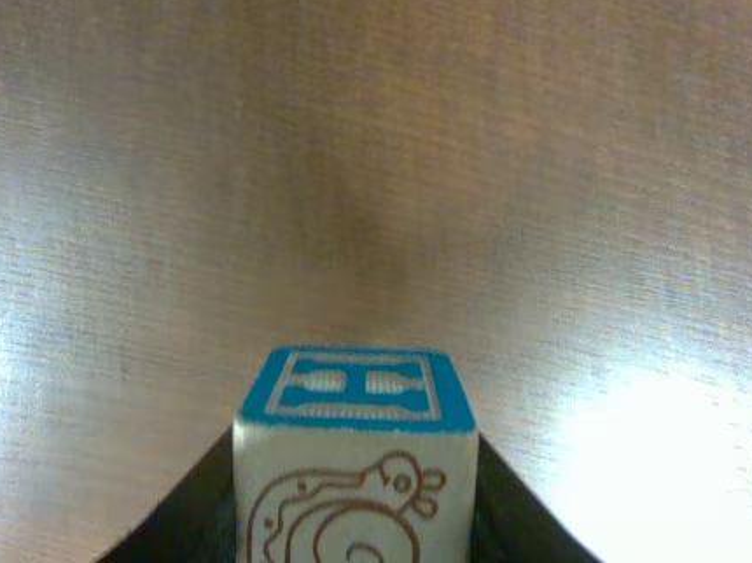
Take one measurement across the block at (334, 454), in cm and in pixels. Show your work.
Actual size ≈ 3.0 cm
Edges: (235, 454), (476, 454)
Apparent size = 476 - 235 = 241 px
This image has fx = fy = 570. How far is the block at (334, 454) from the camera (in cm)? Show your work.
Distance from the camera = focal length × actual size / apparent size = 570 × 3.0 / 241 = 7.1 cm
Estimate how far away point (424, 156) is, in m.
0.101
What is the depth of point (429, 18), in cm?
9.4
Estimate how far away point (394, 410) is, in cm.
7.6
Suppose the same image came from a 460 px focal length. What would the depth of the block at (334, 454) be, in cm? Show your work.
Distance from the camera = focal length × actual size / apparent size = 460 × 3.0 / 241 = 5.7 cm
